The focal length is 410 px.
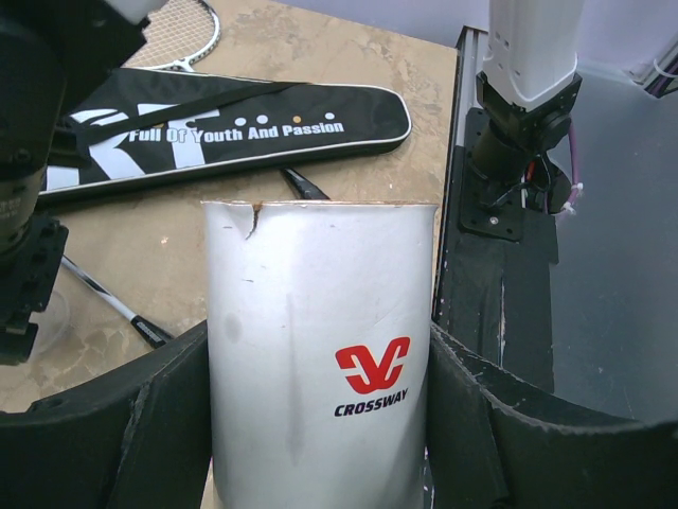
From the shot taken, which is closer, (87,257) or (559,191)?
(87,257)

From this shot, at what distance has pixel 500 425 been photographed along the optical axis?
2.68 inches

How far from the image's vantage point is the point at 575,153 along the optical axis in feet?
1.704

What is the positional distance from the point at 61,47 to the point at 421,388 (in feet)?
0.528

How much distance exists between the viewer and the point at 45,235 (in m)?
0.265

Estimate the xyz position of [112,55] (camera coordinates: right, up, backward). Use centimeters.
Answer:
(-8.5, 7.4, -14.9)

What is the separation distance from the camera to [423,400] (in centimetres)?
11.1

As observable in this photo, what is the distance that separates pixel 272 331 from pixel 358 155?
1.359 ft

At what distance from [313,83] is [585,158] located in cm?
36.8

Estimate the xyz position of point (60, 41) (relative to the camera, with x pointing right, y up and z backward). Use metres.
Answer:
(-0.097, 0.073, -0.138)

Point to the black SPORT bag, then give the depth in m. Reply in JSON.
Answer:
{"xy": [244, 121], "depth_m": 0.457}

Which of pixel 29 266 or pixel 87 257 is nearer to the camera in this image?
pixel 29 266

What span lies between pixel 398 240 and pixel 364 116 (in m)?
0.425

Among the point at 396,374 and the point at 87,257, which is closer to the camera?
the point at 396,374

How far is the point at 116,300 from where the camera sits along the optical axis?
0.349 meters

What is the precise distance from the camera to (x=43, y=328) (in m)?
0.341

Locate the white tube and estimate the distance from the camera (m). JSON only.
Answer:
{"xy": [318, 317], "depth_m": 0.088}

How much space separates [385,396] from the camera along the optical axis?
0.315 feet

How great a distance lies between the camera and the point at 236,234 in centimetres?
9.0
